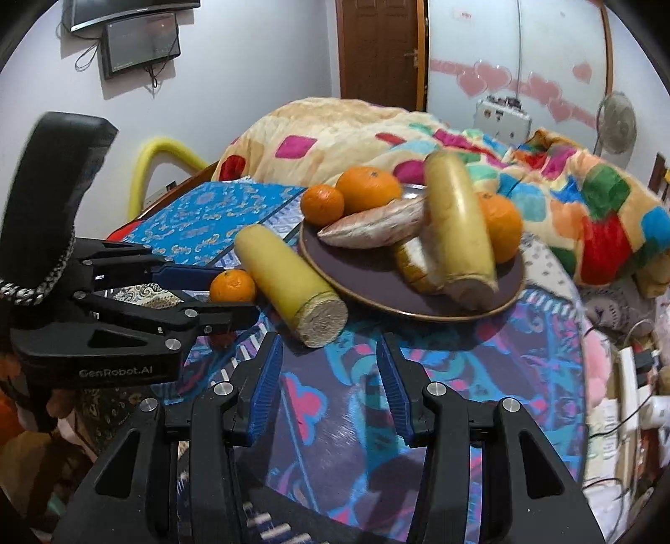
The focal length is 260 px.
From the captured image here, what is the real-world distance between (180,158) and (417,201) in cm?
139.6

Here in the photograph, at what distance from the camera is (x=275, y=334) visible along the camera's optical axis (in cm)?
11.4

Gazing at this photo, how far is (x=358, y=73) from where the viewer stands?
2007 millimetres

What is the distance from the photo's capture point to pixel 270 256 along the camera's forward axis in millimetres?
172

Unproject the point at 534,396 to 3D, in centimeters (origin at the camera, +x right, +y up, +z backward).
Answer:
(12.8, -7.4, -10.9)

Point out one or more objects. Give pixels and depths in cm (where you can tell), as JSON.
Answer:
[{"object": "plate", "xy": [364, 288]}, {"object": "loose stalk", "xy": [288, 284], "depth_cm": 15.1}]

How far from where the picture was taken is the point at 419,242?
6.97 inches

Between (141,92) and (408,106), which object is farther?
(408,106)

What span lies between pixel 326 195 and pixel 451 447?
7.50 inches

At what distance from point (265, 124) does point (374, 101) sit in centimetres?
212.7

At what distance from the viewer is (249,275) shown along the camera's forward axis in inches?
6.95

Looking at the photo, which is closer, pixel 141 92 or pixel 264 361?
pixel 264 361

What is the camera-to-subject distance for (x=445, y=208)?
5.65 inches

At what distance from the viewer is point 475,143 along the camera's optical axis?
2.336ft

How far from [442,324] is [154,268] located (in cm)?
19.4

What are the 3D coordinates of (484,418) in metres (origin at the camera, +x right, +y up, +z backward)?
(0.051, -0.045, -0.063)

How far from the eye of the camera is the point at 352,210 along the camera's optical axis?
22.0 centimetres

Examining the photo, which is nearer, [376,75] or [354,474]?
[354,474]
